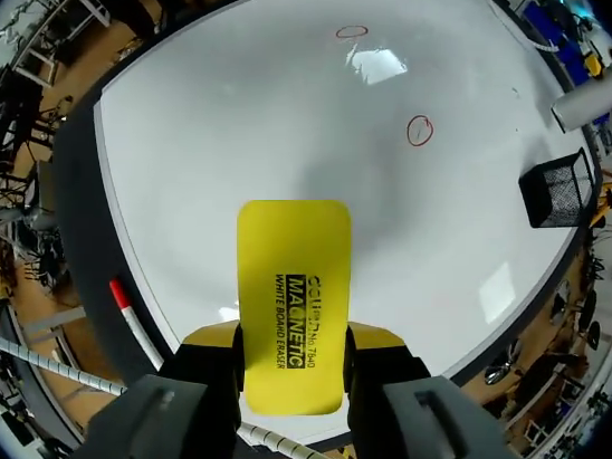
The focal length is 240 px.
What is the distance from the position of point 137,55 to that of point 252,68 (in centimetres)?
22.2

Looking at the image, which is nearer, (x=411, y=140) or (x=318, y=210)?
(x=318, y=210)

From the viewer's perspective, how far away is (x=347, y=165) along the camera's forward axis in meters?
0.211

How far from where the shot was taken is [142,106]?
21.5cm

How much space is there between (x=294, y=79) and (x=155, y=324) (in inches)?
12.31

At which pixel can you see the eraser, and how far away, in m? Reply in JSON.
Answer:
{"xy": [294, 307], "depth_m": 0.090}

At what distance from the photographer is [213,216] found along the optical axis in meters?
0.212

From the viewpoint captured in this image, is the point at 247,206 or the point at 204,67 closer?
the point at 247,206

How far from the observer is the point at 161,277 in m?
0.212

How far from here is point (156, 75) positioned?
0.216m

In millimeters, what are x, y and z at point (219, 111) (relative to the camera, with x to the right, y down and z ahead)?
(-90, -124, 213)

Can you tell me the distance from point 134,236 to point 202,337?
205 mm

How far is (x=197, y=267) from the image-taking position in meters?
0.212

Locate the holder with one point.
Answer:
(556, 189)

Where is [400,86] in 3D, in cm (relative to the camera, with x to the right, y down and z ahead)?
(10.6, -15.6, 21.0)

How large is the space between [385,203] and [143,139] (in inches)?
10.93

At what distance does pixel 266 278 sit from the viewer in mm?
91

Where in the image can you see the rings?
[421, 130]

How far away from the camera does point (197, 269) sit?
212 mm

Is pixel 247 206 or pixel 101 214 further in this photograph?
pixel 101 214
